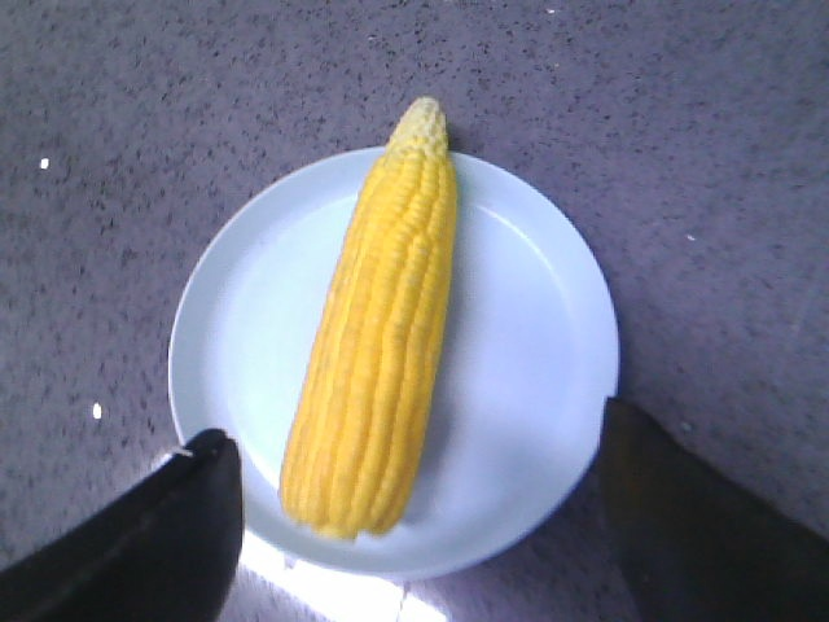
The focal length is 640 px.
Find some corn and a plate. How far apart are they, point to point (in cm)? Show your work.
Corn: pixel (358, 430), depth: about 22.4 cm
Plate: pixel (527, 375), depth: about 26.7 cm
Difference across the image: about 6.9 cm
Depth difference = 26.7 - 22.4 = 4.3 cm
Total distance = sqrt(difference across the image^2 + depth difference^2) = sqrt(6.9^2 + 4.3^2) = 8.1 cm
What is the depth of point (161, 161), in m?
0.32
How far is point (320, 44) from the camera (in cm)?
32.7
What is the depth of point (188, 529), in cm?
9.3
